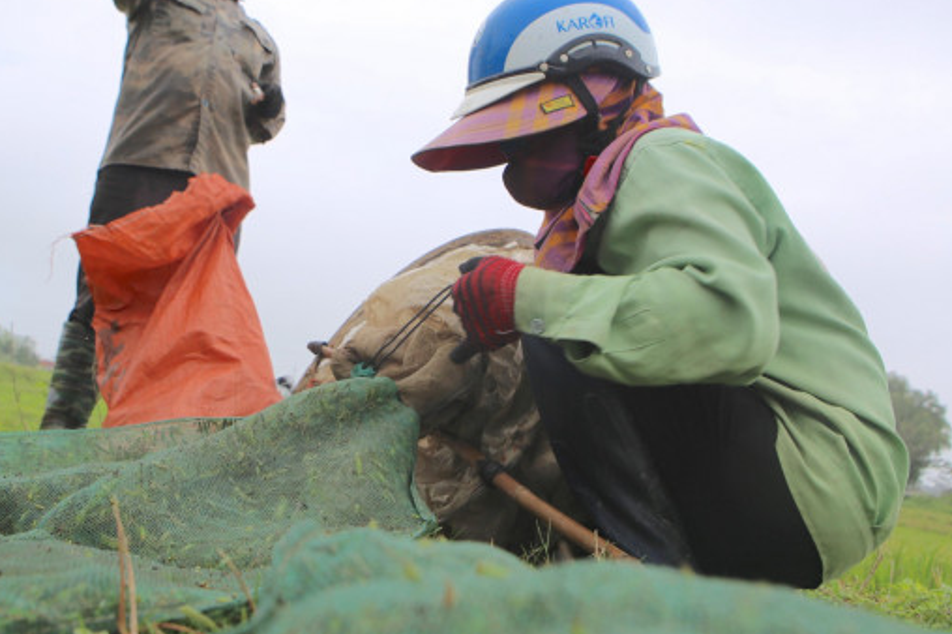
breadth of the large sack at pixel x=456, y=394 - 0.5m
depth to the blue helmet at pixel x=555, y=40 - 1.5m
